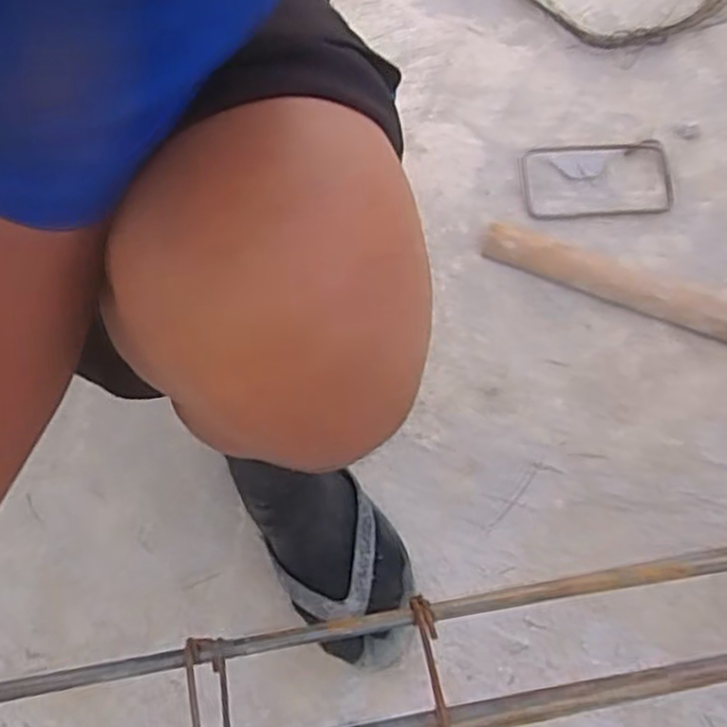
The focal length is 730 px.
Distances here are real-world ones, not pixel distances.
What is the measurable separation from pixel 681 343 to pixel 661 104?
0.29 metres

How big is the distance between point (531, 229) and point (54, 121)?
68.9 centimetres

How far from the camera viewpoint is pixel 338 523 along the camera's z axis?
64.5 centimetres

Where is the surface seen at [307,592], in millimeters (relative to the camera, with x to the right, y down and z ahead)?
(-49, 193, 637)

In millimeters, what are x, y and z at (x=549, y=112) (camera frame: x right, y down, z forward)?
(218, -299, 878)

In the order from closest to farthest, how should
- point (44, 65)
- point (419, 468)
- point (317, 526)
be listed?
point (44, 65) → point (317, 526) → point (419, 468)

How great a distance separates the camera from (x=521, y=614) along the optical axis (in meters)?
0.70

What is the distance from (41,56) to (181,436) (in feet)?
1.79

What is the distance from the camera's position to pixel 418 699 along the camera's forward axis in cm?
67.8

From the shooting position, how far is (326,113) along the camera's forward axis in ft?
0.89

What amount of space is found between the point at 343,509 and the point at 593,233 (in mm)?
446

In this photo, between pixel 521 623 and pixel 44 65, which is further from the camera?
pixel 521 623

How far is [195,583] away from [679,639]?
43.8 cm

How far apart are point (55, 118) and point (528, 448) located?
623mm

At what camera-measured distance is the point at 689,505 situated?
2.594 feet

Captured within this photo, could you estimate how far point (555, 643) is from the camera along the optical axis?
0.69 m

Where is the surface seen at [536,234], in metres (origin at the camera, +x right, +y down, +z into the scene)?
(0.192, -0.146, 0.842)

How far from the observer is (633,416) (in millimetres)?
853

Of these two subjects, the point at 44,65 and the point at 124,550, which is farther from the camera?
the point at 124,550

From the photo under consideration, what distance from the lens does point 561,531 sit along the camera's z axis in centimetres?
71.5

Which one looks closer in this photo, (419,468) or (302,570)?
(302,570)

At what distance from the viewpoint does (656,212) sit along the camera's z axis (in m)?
0.88

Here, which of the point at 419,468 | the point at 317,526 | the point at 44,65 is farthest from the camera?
the point at 419,468
